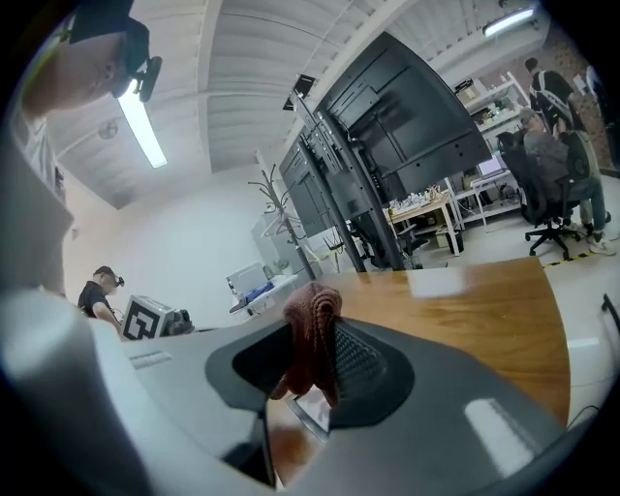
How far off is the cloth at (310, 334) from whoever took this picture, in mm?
94 mm

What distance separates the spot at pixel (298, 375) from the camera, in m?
0.088 m

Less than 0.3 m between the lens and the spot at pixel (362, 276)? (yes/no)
No

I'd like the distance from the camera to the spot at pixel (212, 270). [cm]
183.3 cm

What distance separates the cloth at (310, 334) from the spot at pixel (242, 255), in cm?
222.4 cm

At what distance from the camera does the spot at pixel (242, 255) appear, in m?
2.065 m

